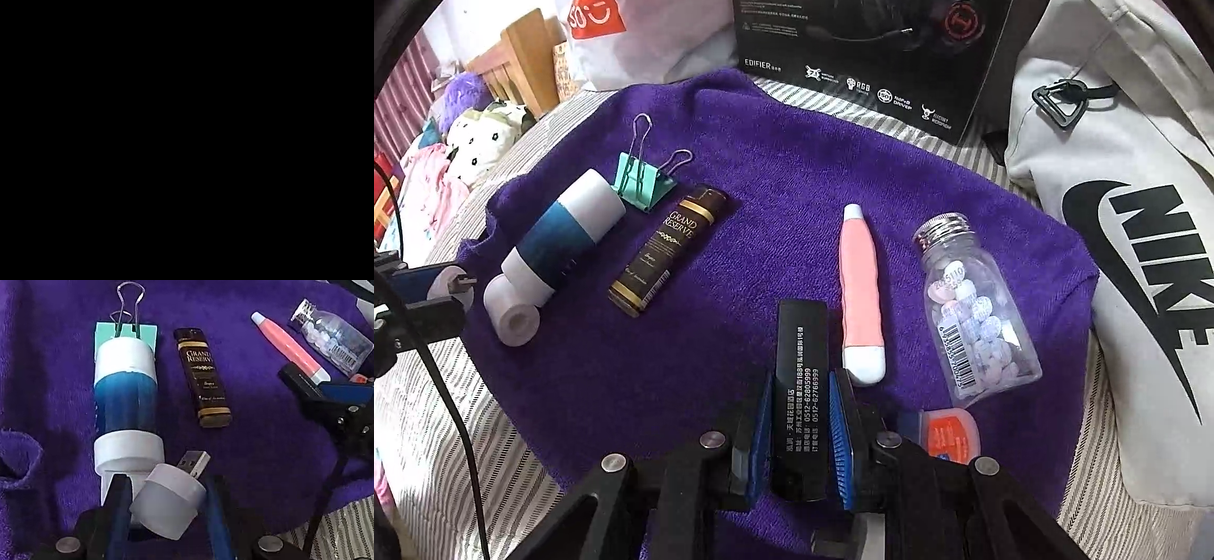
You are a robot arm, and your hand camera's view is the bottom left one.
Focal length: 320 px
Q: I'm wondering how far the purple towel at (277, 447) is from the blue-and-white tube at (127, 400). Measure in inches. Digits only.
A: 4.3
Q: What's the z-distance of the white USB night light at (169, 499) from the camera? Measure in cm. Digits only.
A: 10.4
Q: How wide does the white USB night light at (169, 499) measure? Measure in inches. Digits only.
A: 0.8
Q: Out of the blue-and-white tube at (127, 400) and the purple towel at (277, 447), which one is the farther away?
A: purple towel
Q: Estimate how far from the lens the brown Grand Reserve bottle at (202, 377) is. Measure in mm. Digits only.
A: 207
